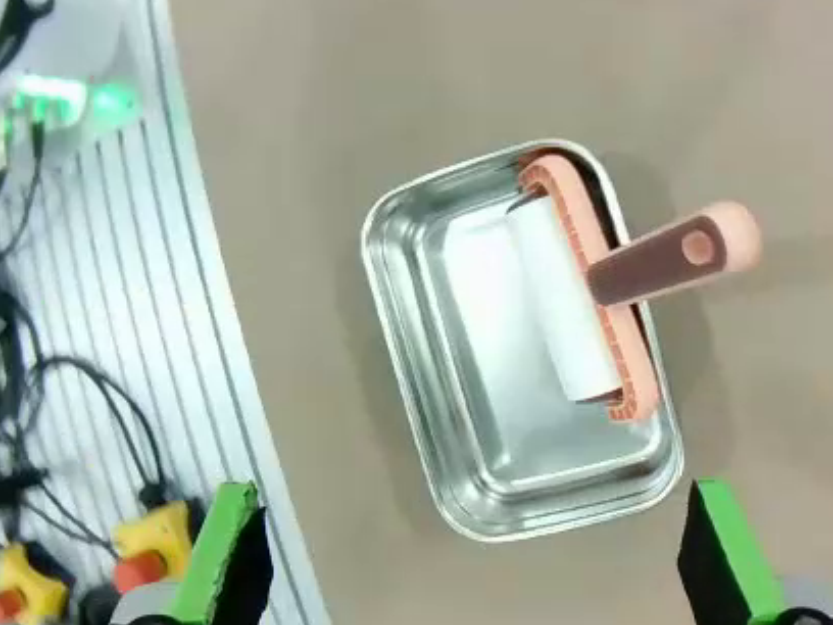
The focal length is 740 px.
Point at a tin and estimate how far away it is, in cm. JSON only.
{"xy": [517, 350], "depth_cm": 40.7}
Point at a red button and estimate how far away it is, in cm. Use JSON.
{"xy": [1, 605], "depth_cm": 60.8}
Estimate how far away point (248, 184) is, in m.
0.441
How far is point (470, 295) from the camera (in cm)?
41.2
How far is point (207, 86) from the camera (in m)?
0.446
